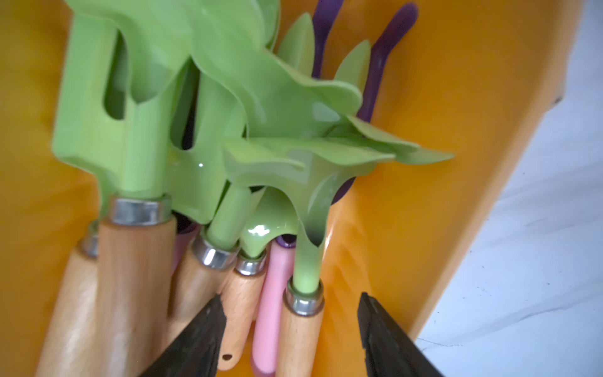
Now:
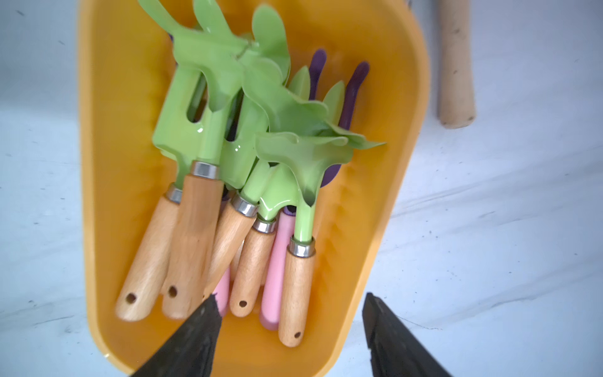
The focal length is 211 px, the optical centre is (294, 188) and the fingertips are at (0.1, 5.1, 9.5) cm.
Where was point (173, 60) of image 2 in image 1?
[64, 4]
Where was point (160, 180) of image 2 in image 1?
[84, 205]
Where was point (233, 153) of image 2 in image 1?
[193, 168]
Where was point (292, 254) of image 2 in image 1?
[292, 309]
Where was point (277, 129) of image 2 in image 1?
[260, 128]
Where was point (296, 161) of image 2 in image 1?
[293, 182]
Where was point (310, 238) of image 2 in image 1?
[316, 286]
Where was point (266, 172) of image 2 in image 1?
[246, 199]
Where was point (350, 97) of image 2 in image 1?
[375, 67]
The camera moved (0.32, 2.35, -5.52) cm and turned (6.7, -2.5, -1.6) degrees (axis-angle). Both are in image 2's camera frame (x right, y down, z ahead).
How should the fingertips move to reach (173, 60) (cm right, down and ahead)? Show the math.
In image 1: (64, 4)
Lens distortion: small
Without the rotation = (64, 4) rotated by (-6.7, 2.5, 1.6) degrees = (106, 45)
Parallax in x = 106 - 173 = -67 px
Pixels from centre = 106 - 294 = -188 px
Depth = (focal length * move right - pixels from centre * move ahead) / parallax = (211 * 0.32 - (-188) * (-5.52)) / (-67) = (67.52 - 1037.76) / (-67) = -970.24 / (-67) = 14.5 cm
Right of the camera ~ -8.4 cm
Down from the camera ~ -8.2 cm
Offset = (right, down, depth) - fingertips = (-8.4, -8.2, 14.5) - (0.1, 5.1, 9.5) = (-8.5, -13.3, 5.0) cm
Between the fingers? no
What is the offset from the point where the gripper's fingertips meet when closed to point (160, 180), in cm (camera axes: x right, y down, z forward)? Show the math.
In image 1: (84, 205)
Lens distortion: small
Without the rotation = (84, 205) rotated by (-6.7, 2.5, 1.6) degrees = (98, 223)
Parallax in x = 98 - 160 = -62 px
Pixels from centre = 98 - 294 = -196 px
Depth = (focal length * move right - pixels from centre * move ahead) / parallax = (211 * 0.32 - (-196) * (-5.52)) / (-62) = (67.52 - 1081.92) / (-62) = -1014.4 / (-62) = 16.4 cm
Right of the camera = (x - centre x) * depth / focal length = (160 - 294) * 16.4 / 211 = -10.4 cm
Down from the camera = (y - centre y) * depth / focal length = (180 - 188) * 16.4 / 211 = -0.6 cm
Offset = (right, down, depth) - fingertips = (-10.4, -0.6, 16.4) - (0.1, 5.1, 9.5) = (-10.5, -5.7, 6.9) cm
Between the fingers? no
